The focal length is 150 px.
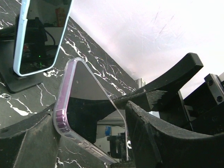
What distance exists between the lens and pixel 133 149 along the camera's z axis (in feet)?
0.388

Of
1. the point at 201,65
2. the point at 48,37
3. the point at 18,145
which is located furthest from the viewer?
the point at 48,37

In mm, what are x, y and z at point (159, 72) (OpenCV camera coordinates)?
(197, -48, 648)

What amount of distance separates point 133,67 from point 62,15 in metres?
0.451

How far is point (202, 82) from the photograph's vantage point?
2.165 feet

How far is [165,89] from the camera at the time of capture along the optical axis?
0.193 metres

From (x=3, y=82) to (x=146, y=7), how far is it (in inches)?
16.91

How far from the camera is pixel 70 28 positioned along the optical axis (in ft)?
1.457

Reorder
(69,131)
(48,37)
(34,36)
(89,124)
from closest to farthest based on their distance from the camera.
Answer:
(69,131) → (89,124) → (34,36) → (48,37)

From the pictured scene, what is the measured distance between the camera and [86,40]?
48.7cm

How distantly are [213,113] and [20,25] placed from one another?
0.754 feet

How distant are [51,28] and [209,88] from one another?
21.5 cm

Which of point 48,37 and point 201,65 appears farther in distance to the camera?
point 48,37

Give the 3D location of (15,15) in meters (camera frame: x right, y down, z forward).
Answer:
(-0.211, -0.151, 0.310)

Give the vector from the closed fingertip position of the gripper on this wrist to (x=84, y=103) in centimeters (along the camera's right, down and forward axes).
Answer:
(-0.8, -0.1, -1.3)

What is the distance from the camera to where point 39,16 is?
183 mm

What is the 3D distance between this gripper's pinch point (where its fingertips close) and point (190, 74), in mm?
111

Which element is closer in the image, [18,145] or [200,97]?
[18,145]

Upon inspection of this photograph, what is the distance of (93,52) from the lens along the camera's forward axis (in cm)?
48.5

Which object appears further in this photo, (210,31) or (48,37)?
(210,31)

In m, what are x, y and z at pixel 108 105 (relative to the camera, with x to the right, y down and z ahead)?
(-0.005, 0.026, 0.184)

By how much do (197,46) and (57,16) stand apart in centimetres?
49.8

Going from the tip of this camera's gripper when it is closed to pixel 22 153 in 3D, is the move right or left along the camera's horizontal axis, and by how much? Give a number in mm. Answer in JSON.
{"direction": "left", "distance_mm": 22}

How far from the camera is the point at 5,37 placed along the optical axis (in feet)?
0.820

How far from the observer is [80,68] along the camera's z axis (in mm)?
140

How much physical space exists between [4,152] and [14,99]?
231 mm

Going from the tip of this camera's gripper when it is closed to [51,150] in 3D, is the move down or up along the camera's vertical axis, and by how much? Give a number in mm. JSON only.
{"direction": "down", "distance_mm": 29}
